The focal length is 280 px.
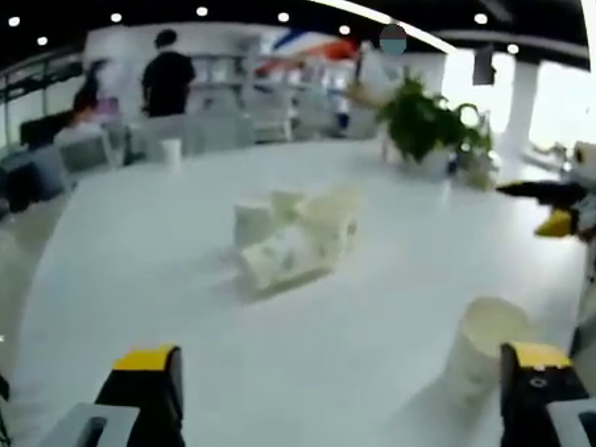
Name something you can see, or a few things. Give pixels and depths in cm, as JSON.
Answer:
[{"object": "lone cup", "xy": [483, 347], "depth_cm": 15.1}, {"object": "table", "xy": [318, 354], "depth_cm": 25.1}]

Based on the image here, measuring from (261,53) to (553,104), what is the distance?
535.5cm

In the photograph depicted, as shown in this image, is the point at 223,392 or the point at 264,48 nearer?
the point at 223,392

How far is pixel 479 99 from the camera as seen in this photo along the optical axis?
412.8 cm

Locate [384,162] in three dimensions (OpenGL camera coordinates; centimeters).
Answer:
(31.2, 22.3, -97.7)

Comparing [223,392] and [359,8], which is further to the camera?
[359,8]

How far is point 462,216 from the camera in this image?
55.7 centimetres

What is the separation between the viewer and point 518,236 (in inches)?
18.71

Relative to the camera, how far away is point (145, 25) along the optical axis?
3313 millimetres

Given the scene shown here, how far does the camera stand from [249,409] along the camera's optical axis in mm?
195

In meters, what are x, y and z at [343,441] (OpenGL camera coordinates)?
(0.029, -0.167, -0.167)

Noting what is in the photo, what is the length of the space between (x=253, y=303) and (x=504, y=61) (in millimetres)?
5791

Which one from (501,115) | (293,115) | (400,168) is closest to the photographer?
(400,168)

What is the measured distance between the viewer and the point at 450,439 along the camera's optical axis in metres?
0.152

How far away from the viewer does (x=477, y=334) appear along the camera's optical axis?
6.42 inches

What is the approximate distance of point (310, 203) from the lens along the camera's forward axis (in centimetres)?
37.8

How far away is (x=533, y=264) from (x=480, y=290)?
180 mm

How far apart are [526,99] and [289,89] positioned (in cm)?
447.8
